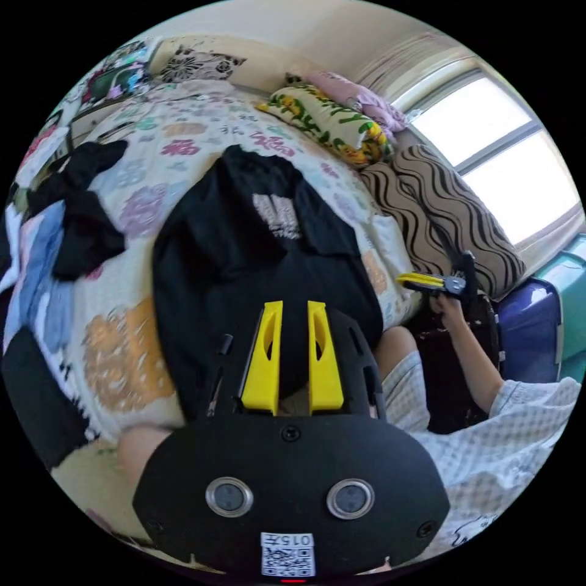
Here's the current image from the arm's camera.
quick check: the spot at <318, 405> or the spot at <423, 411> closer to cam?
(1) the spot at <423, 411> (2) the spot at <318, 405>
(2)

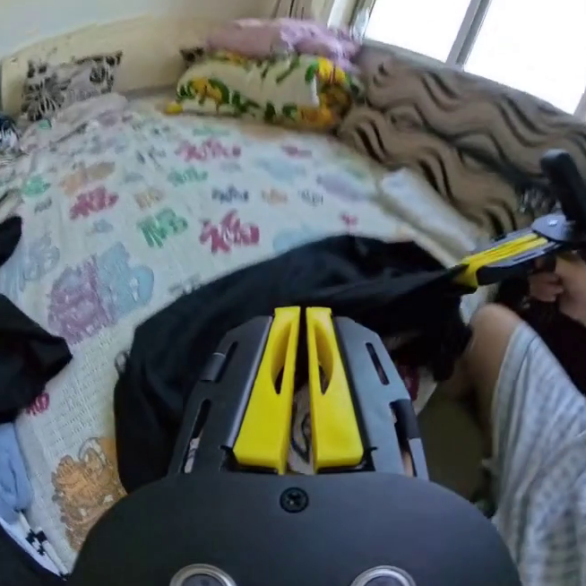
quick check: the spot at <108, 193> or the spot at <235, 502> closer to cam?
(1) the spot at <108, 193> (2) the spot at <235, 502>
(2)

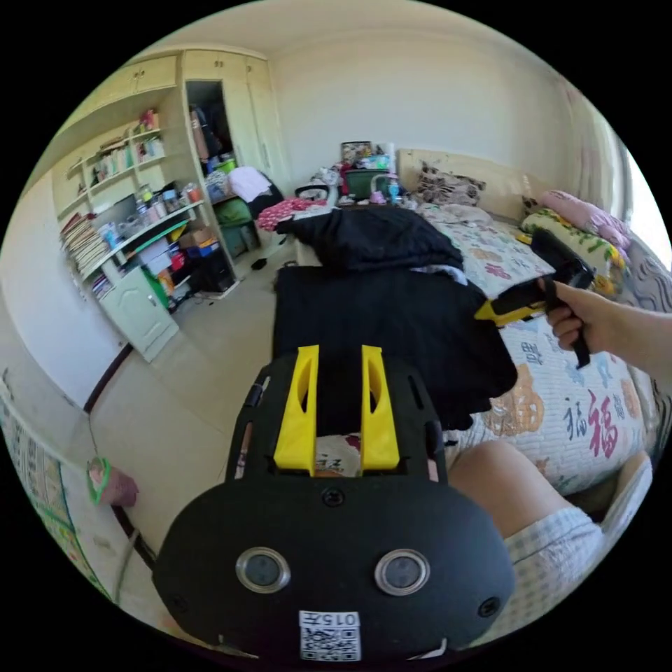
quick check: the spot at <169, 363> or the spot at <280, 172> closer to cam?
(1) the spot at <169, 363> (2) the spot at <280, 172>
(1)

